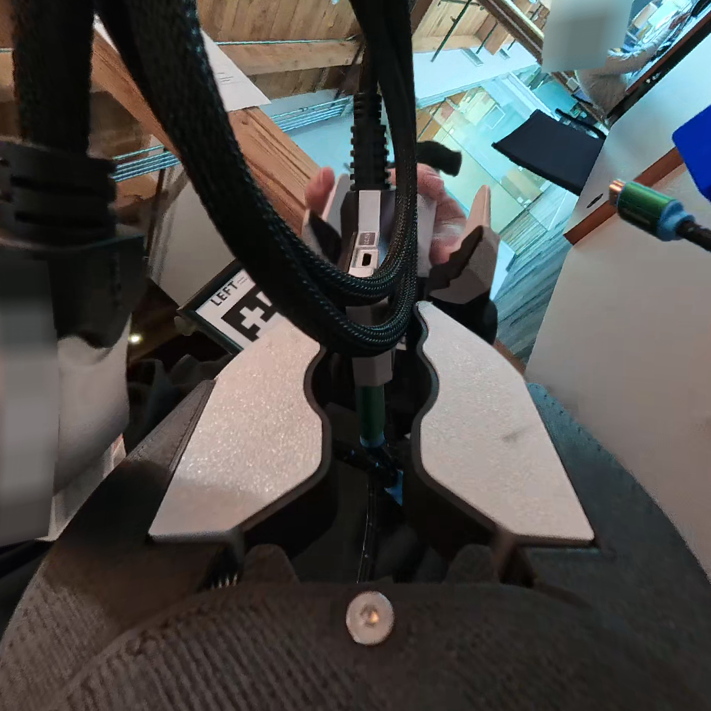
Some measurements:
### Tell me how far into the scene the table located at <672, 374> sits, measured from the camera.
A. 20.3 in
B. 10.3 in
B. 10.3 in

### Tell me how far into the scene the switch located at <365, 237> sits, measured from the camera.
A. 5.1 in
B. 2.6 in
A. 5.1 in

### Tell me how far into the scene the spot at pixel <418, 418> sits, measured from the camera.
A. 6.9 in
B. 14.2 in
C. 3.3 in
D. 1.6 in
C. 3.3 in

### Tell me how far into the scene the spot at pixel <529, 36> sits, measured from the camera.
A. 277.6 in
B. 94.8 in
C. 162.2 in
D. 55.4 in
C. 162.2 in

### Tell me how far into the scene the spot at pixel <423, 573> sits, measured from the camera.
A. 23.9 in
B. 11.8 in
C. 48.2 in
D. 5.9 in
B. 11.8 in

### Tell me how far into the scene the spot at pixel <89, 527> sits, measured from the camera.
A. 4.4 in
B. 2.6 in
B. 2.6 in

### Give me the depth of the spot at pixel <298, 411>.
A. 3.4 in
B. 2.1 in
A. 3.4 in

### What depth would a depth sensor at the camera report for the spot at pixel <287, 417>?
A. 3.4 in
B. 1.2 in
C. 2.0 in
A. 3.4 in

